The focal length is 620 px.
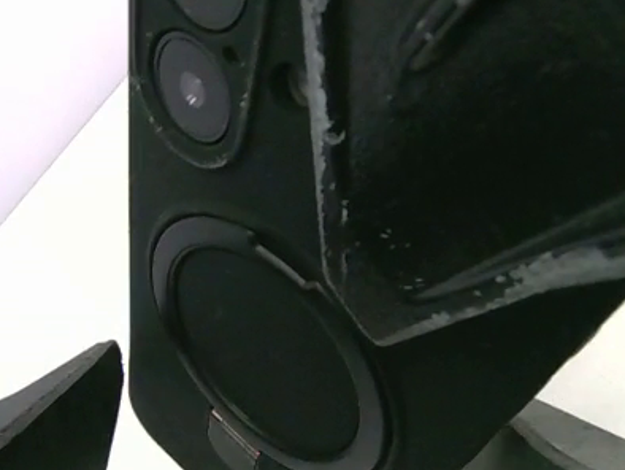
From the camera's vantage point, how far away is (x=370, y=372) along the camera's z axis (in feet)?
0.30

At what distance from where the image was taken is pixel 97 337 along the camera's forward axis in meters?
0.49

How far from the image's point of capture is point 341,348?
92 millimetres

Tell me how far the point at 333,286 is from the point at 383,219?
1.4 cm

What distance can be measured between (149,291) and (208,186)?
0.04 m

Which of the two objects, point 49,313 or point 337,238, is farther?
point 49,313

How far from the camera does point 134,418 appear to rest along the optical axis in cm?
42.5

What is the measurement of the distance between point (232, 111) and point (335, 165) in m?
0.03

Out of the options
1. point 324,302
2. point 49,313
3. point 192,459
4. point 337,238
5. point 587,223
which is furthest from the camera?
point 49,313

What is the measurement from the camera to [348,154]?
64mm

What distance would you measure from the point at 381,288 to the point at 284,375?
0.140ft

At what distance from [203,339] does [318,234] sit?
44mm

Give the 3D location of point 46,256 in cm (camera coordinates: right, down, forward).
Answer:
(-25.8, 2.1, 58.8)

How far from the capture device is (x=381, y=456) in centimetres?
9.8

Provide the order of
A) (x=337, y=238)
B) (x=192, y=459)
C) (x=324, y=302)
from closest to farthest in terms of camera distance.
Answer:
(x=337, y=238) < (x=324, y=302) < (x=192, y=459)

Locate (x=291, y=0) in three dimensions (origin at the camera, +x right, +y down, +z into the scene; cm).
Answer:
(-0.3, -2.6, 7.2)

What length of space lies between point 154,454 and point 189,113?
360mm

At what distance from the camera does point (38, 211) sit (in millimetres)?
636

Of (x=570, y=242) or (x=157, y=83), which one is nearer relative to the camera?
(x=570, y=242)

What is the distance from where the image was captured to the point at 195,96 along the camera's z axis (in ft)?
0.29

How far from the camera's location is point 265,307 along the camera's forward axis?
101 mm

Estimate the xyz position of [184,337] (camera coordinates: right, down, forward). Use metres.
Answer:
(-0.026, 0.021, 0.124)

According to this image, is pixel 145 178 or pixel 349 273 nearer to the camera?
pixel 349 273
